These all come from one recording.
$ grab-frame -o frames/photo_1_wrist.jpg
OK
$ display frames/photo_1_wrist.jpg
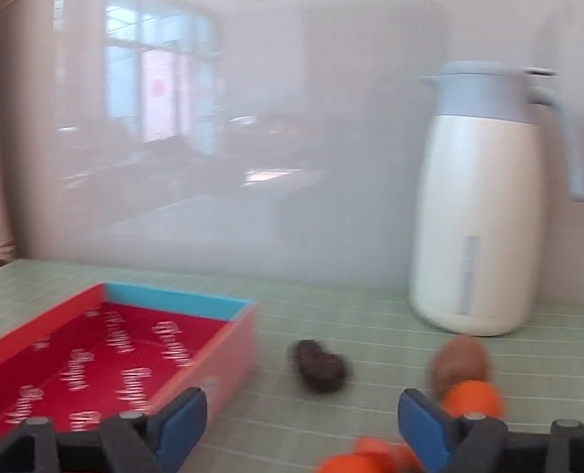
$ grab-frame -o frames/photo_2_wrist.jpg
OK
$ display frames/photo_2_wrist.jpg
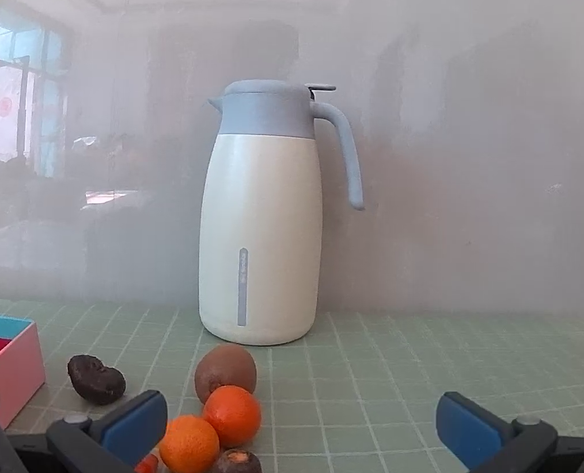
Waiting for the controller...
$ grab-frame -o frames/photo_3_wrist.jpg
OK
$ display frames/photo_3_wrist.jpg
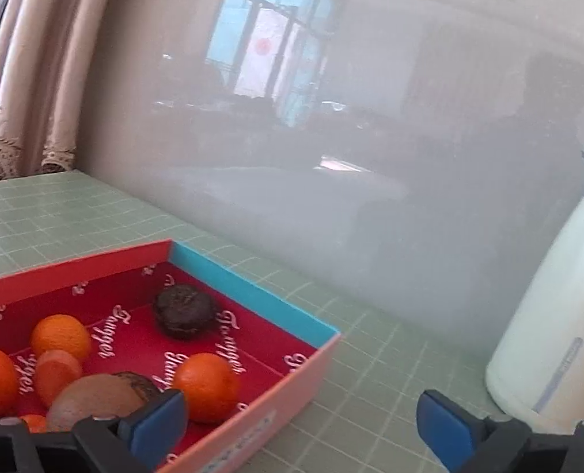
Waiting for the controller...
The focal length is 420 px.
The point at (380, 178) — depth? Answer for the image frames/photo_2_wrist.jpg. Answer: 20.4 in
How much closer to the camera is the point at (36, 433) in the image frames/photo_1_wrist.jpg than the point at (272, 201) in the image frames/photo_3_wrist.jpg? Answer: 18.8 in
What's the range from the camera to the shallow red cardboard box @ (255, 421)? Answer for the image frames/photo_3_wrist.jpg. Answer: 7.7 in
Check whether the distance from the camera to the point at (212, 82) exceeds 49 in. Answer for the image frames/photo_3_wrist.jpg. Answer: no
